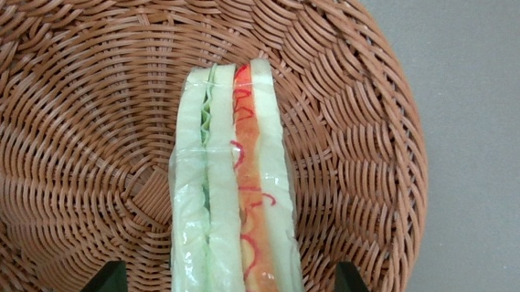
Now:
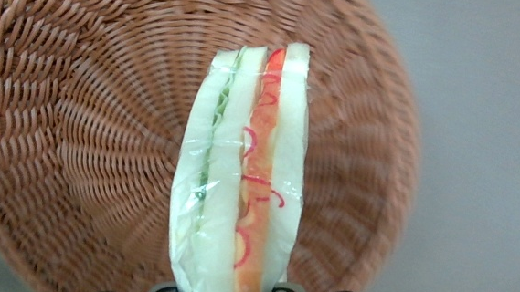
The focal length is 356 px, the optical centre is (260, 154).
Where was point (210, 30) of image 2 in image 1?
[182, 45]
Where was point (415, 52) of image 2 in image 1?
[416, 76]
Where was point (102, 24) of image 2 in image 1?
[49, 32]
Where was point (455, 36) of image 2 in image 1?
[461, 60]
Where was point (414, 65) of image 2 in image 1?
[415, 91]
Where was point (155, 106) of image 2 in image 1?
[114, 133]
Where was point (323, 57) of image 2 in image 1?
[314, 80]
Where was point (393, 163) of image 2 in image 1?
[396, 208]
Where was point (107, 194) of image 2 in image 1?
[53, 238]
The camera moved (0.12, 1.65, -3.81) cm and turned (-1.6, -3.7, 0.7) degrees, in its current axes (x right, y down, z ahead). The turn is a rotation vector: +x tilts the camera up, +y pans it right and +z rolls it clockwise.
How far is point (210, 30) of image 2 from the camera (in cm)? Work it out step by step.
Match in image 1: (182, 45)
Lens distortion: small
Corrected for the turn = (182, 45) rotated by (1.6, 3.7, -0.7) degrees = (204, 36)
Shift in x = 204 − 210 = -6 px, too small to triangulate
Depth ≈ 24.3 cm
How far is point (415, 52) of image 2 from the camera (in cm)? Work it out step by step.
Match in image 1: (416, 76)
Lens distortion: small
Corrected for the turn = (416, 76) rotated by (1.6, 3.7, -0.7) degrees = (444, 61)
Shift in x = 444 − 415 = 29 px
Pixels from centre = 444 − 260 = 184 px
Depth = (focal length × move right − pixels from centre × move ahead) ÷ shift = (356 × 0.12 − 184 × (-3.81)) ÷ 29 = (42.72 − (-701.04)) ÷ 29 = 743.76 ÷ 29 = 25.6 cm
